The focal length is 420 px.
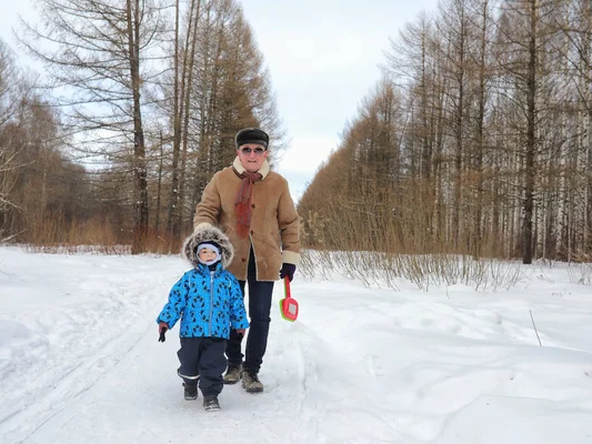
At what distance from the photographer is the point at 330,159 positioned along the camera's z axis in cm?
4510

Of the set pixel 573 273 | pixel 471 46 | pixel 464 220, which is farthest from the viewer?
pixel 471 46

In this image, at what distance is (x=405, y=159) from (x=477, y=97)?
8635 millimetres

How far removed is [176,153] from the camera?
1595 centimetres

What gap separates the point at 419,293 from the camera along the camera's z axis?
6.45 meters

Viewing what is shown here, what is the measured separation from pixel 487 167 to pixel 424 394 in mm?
15012

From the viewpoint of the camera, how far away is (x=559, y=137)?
18.7 metres

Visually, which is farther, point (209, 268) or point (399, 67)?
point (399, 67)

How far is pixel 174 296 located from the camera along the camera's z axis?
8.78 ft

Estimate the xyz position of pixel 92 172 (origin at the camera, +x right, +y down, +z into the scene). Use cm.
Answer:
(-720, -175, 1520)

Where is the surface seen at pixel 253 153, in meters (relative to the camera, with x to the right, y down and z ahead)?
(-0.30, -0.49, 3.03)

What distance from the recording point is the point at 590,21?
677 cm

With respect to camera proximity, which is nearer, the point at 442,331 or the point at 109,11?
the point at 442,331

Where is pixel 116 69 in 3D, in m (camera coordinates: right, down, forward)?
(-6.06, -5.15, 14.43)

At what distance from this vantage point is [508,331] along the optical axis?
4.25 m

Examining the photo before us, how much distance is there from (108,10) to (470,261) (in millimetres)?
13713

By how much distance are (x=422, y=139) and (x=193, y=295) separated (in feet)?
69.3

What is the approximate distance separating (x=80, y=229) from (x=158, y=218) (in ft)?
20.1

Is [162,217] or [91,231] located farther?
[162,217]

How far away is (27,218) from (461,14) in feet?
58.2

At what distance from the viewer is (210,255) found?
2709mm

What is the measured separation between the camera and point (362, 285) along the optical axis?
7.53m

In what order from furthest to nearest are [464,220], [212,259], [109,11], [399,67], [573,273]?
[399,67] → [109,11] → [573,273] → [464,220] → [212,259]
